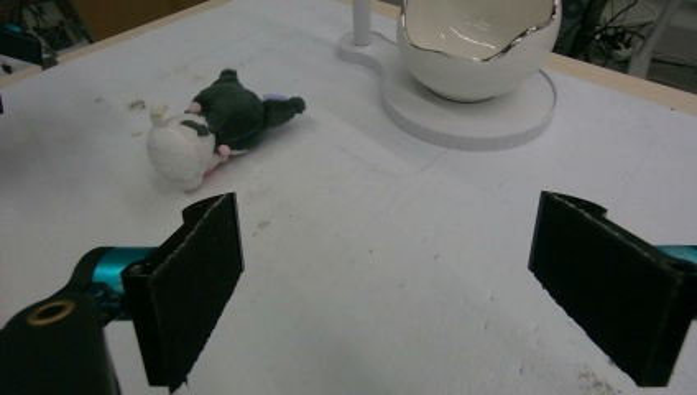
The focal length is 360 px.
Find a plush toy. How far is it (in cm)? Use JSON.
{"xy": [194, 140], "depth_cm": 26.7}
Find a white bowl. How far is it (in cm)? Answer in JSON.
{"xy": [475, 43], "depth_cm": 35.9}
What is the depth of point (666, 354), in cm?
6.5
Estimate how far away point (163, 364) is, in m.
0.07
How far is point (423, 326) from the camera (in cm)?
20.4
